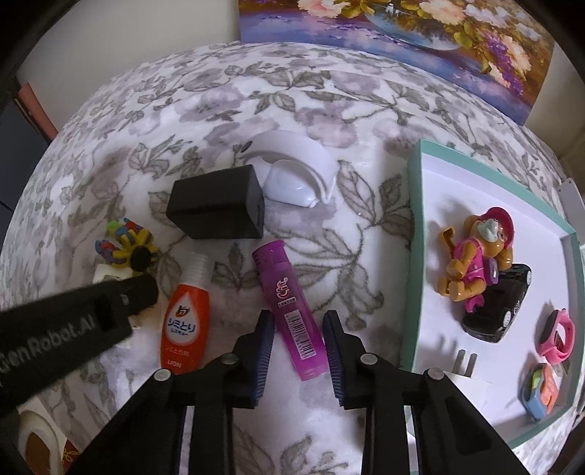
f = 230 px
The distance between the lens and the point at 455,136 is 17.5cm.
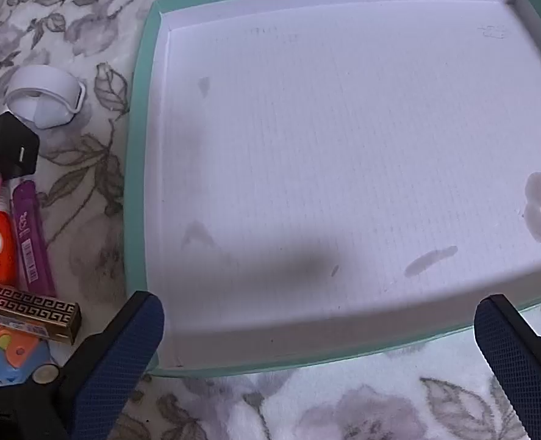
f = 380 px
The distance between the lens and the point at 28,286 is 19.1cm.
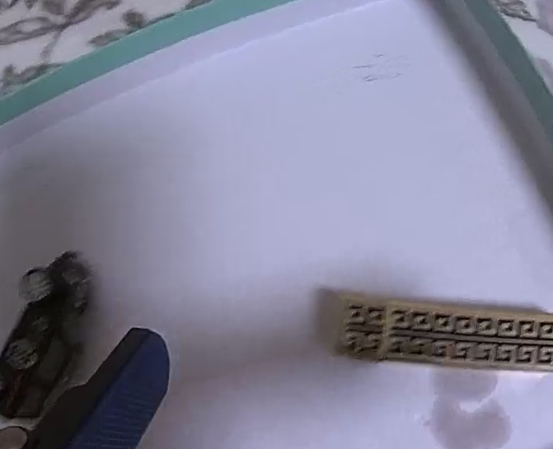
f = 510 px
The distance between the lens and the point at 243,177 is 20.4cm.
